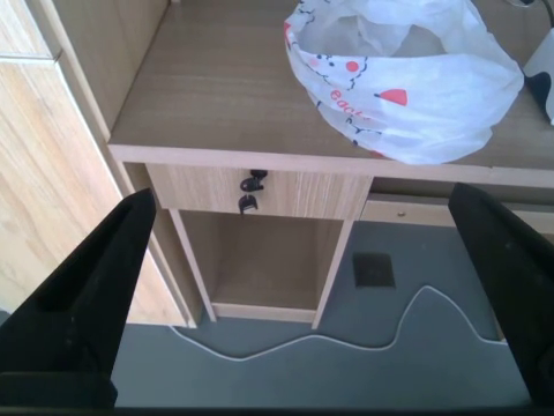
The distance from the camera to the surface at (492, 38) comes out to 0.500 m.
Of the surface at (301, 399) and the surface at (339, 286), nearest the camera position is the surface at (301, 399).
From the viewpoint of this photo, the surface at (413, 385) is 0.984 m away.
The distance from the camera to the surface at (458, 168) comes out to 0.451 m.
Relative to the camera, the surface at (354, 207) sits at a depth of 0.545 m.
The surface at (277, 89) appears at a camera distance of 0.509 m.
